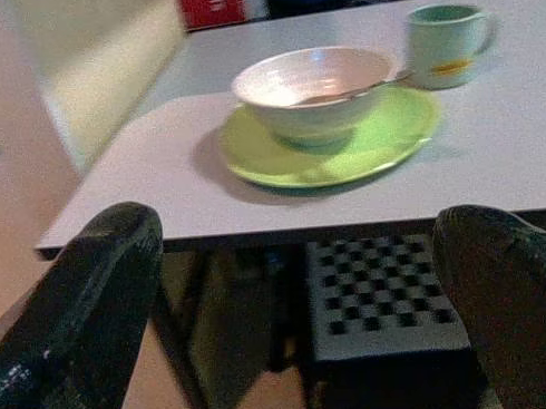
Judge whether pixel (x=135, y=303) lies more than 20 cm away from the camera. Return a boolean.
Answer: False
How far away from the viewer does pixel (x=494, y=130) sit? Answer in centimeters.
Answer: About 42.1 cm.
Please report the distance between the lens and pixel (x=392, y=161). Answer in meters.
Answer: About 0.384 m.
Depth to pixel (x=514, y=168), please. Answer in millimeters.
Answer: About 373 mm.
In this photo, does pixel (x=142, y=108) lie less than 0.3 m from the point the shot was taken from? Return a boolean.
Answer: False
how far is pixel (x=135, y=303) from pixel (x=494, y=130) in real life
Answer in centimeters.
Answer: About 41.9 cm.
